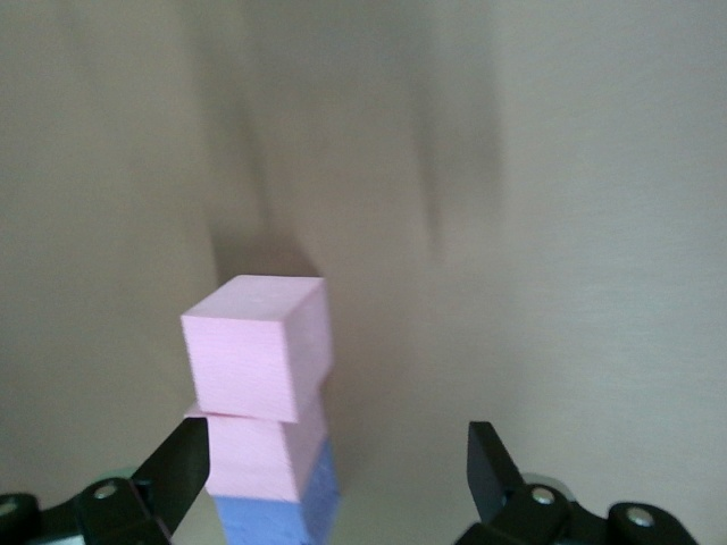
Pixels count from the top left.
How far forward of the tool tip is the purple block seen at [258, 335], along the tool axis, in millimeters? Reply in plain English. Approx. 56 mm.
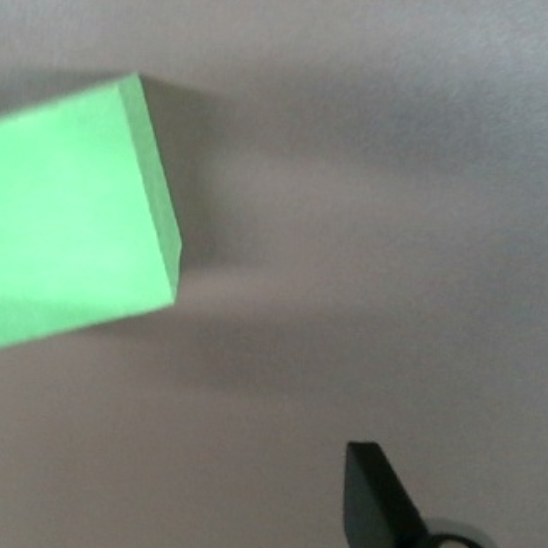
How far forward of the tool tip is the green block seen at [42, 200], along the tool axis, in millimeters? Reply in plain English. Approx. 12 mm.
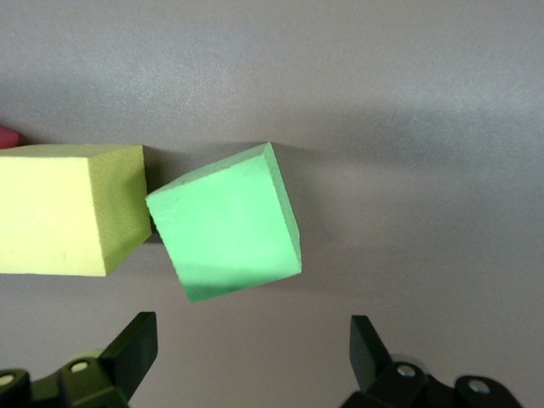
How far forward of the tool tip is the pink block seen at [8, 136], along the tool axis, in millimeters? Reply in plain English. Approx. 41 mm.
